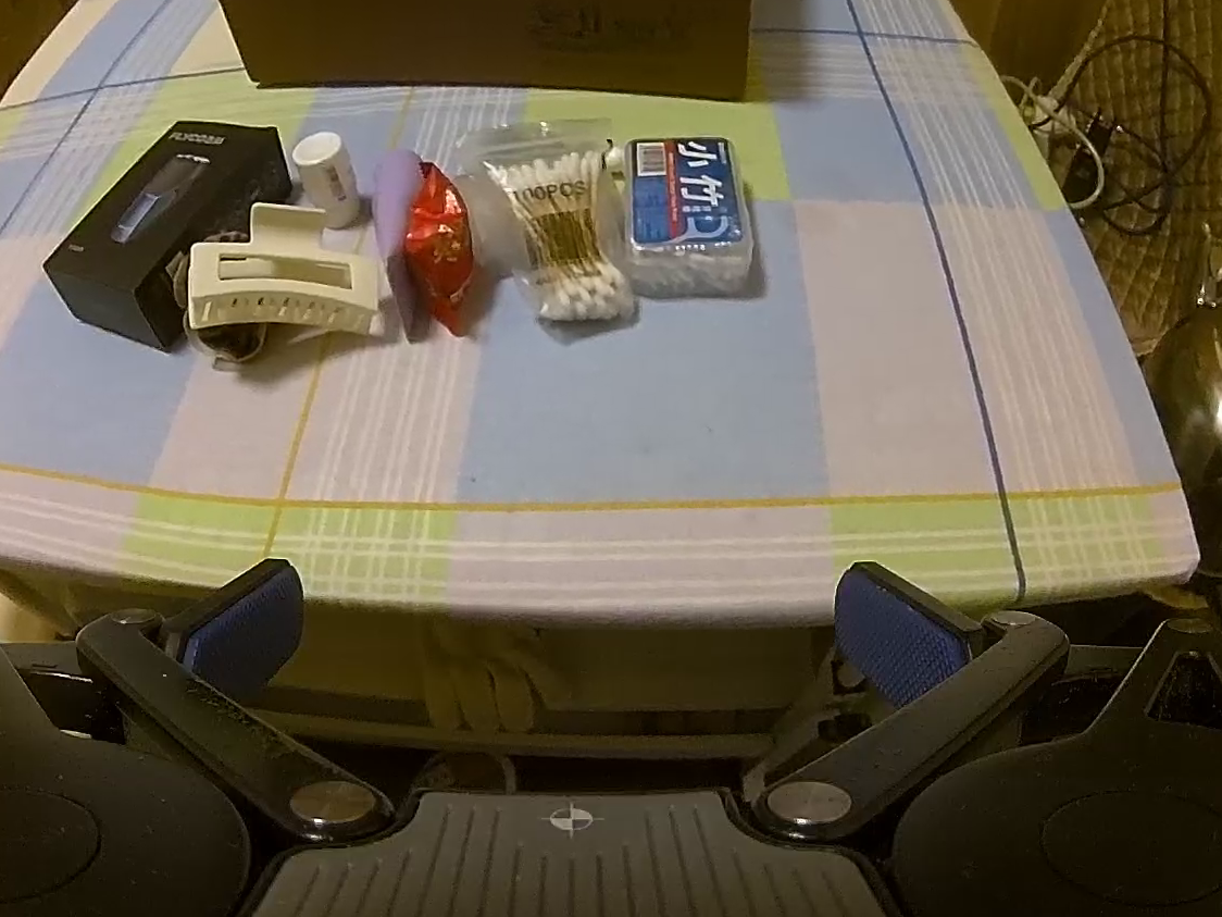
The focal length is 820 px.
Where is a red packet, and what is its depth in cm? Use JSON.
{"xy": [441, 246], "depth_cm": 34.5}
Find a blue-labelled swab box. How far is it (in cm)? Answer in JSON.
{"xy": [691, 220], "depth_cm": 36.0}
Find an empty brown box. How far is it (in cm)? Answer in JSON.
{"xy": [495, 13], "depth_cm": 44.3}
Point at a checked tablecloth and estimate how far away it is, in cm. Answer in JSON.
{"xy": [572, 425], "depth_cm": 33.6}
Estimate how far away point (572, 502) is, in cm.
31.5
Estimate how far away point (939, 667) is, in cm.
9.4
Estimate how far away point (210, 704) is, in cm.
7.0
